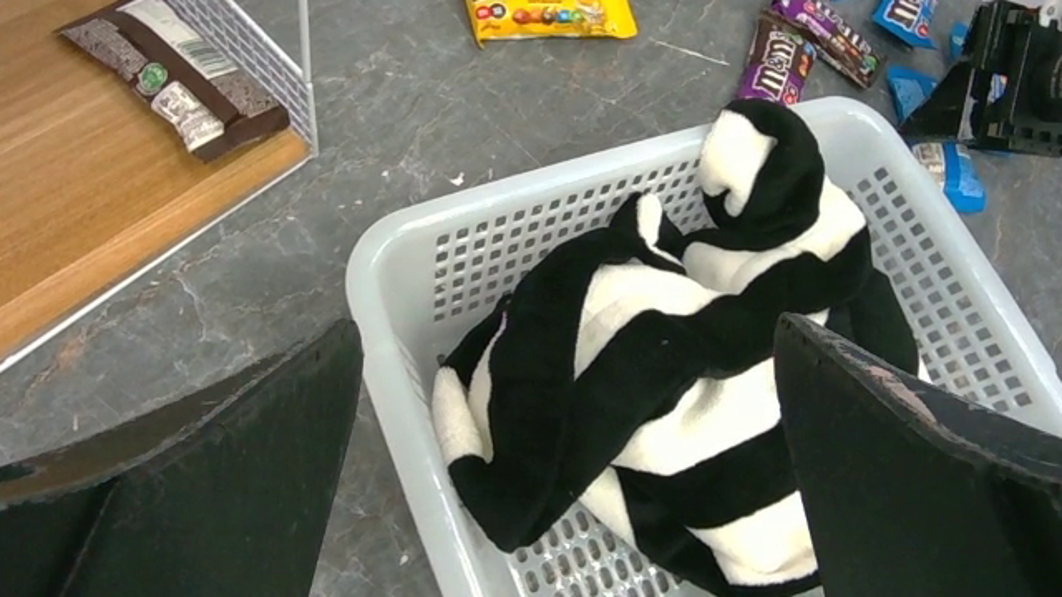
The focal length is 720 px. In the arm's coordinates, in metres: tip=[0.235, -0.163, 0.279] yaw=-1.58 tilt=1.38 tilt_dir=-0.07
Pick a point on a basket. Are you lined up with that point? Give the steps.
Basket: at (442, 254)
Where the gripper would land if lowered vertically: (455, 486)
Gap right in the picture: about -0.014 m
Gap up in the picture: about 0.111 m
Picture right, in the arm's axes = (cos(yaw), sin(yaw)) = (cos(-1.58), sin(-1.58)) = (-0.009, -1.000)
Picture up, in the arm's axes = (-sin(yaw), cos(yaw)) = (1.000, -0.009)
Move = gap right * picture right + gap up * picture up = -0.014 * (-0.009, -1.000) + 0.111 * (1.000, -0.009) = (0.111, 0.013) m
Target = tip + move = (0.235, -0.163) + (0.111, 0.013) = (0.346, -0.150) m
Distance to move = sqrt(0.111^2 + 0.013^2) = 0.112 m
Lined up (within 0.02 m)? 0.112 >= 0.02, so no
